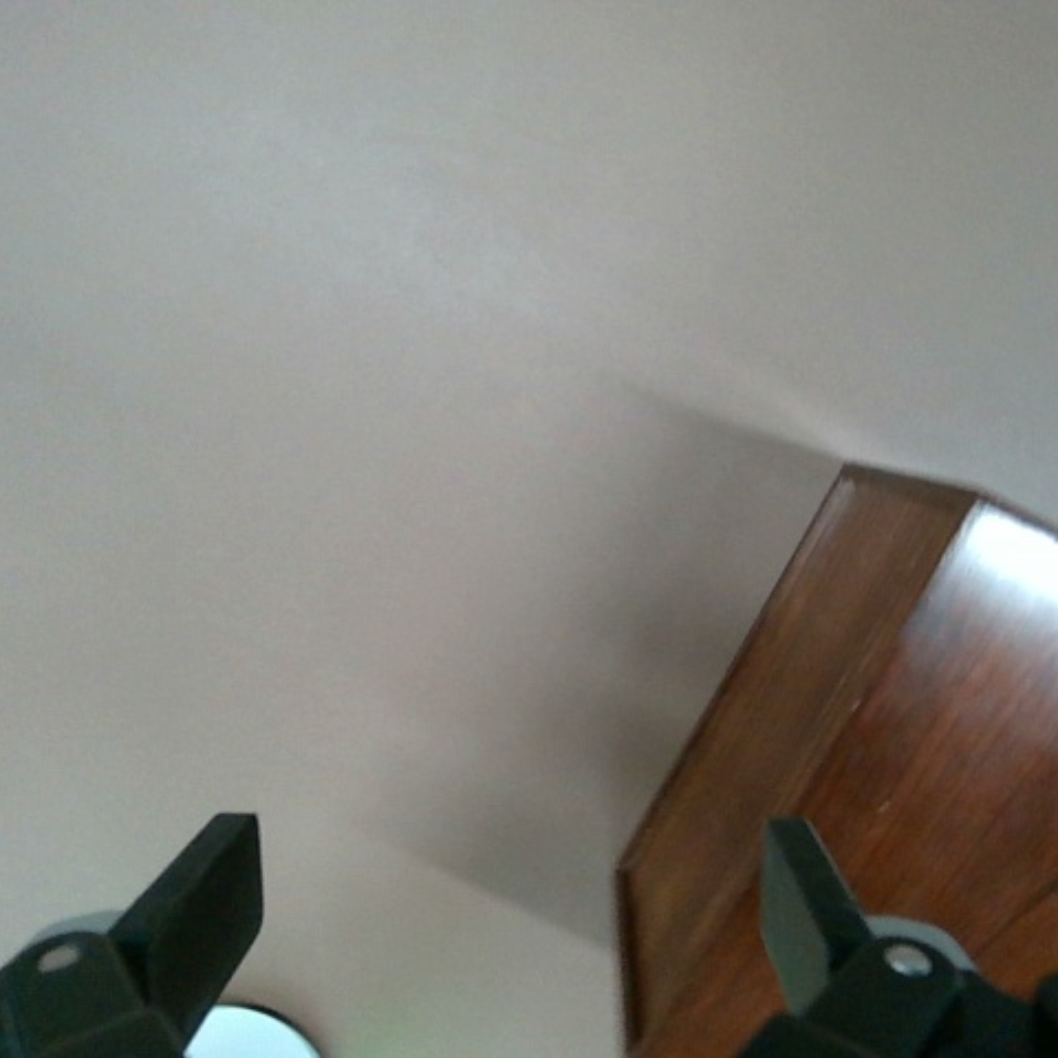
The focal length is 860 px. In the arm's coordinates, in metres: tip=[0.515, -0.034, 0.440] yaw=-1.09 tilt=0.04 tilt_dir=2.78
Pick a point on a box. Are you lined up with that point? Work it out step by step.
Box: pixel (955, 796)
Where the gripper would land: (567, 555)
Offset right in the picture ≈ 0.188 m
Offset up in the picture ≈ -0.091 m
Picture right, in the arm's axes = (cos(yaw), sin(yaw)) = (cos(-1.09), sin(-1.09)) = (0.462, -0.887)
Picture up, in the arm's axes = (-sin(yaw), cos(yaw)) = (0.887, 0.462)
Move = offset right × picture right + offset up × picture up = 0.188 × (0.462, -0.887) + (-0.091) × (0.887, 0.462) = (0.006, -0.209) m
Goal = tip + move = (0.515, -0.034) + (0.006, -0.209) = (0.521, -0.243) m
Distance to move = √(0.006² + (-0.209)²) = 0.209 m
Lined up (within 0.02 m)? 0.209 ≥ 0.02, so no
